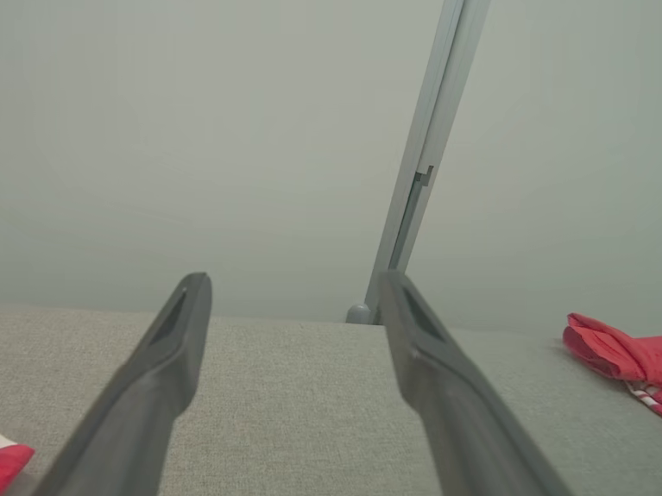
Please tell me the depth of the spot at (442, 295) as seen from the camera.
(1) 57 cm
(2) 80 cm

2

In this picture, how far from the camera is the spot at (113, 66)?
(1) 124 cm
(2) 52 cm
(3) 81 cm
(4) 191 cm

2

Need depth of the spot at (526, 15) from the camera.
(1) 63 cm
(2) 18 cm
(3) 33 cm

1

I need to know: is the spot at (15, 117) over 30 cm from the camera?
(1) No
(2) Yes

2

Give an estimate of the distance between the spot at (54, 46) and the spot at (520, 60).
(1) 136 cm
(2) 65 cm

2

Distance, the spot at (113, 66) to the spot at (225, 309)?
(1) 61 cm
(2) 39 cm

2

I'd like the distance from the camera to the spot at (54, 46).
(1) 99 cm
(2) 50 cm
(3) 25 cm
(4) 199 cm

2

